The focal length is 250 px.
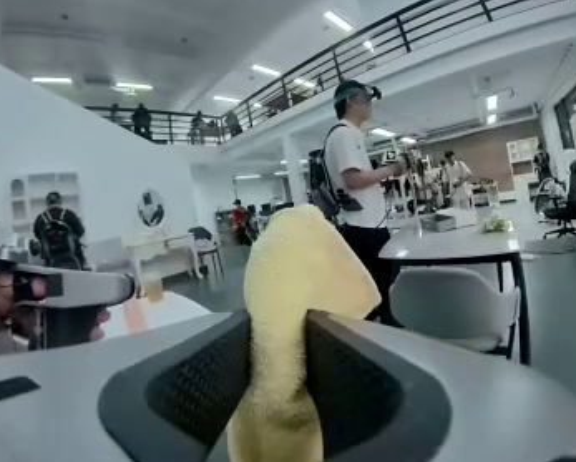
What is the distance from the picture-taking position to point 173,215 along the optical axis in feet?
13.54

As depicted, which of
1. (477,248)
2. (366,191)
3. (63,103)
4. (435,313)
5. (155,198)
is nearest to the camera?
(435,313)

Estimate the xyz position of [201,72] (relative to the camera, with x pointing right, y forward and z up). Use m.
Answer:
(-2.634, 6.270, 4.703)

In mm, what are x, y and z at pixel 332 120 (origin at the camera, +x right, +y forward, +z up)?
(859, 4316, 2049)

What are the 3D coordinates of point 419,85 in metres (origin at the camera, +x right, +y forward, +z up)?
(1.963, 3.008, 2.060)

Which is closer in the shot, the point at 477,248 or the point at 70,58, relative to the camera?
the point at 477,248

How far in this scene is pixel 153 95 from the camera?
685.6 cm

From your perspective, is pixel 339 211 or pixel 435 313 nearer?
pixel 435 313

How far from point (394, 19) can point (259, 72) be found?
16.256 ft

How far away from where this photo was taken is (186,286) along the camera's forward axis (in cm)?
364.5

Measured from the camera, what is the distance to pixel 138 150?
11.744ft

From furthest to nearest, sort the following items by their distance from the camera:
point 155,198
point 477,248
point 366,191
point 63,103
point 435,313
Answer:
point 155,198 → point 63,103 → point 366,191 → point 477,248 → point 435,313

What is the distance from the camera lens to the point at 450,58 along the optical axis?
8.363 ft

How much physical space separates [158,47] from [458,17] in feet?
21.98

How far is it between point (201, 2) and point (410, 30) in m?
4.36

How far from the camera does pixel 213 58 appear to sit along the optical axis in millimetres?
5732

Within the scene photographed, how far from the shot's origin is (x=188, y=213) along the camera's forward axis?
4.41 metres

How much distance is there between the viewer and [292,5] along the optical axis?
4.14 metres

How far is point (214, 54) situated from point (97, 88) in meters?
3.94

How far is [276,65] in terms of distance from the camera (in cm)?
666.6

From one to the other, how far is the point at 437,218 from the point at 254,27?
19.990ft

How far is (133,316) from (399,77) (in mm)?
4092

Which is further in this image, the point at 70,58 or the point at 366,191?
the point at 70,58
